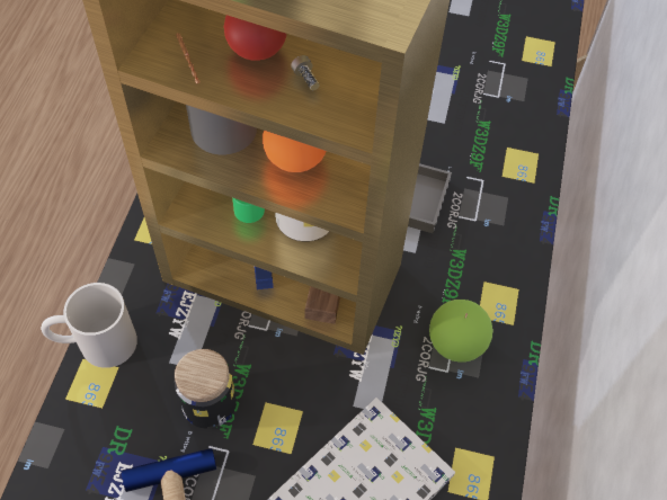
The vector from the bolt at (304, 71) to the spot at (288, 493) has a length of 51 centimeters.
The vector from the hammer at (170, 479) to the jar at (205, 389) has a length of 12 centimeters.
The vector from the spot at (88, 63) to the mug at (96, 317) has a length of 166 centimeters.
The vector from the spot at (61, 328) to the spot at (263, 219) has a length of 125 centimeters.
